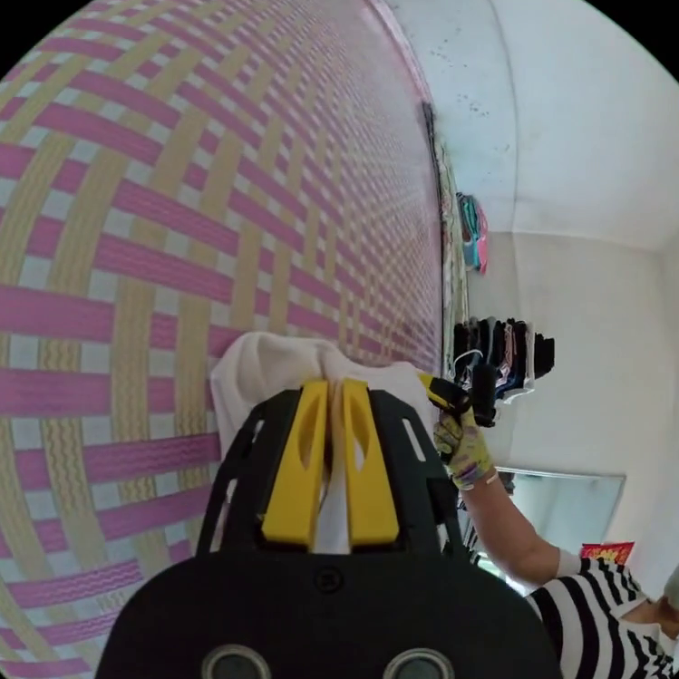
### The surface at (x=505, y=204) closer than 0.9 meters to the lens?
no

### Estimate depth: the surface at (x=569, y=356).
Estimated at 1.36 meters.

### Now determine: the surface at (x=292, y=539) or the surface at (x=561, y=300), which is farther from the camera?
That's the surface at (x=561, y=300).

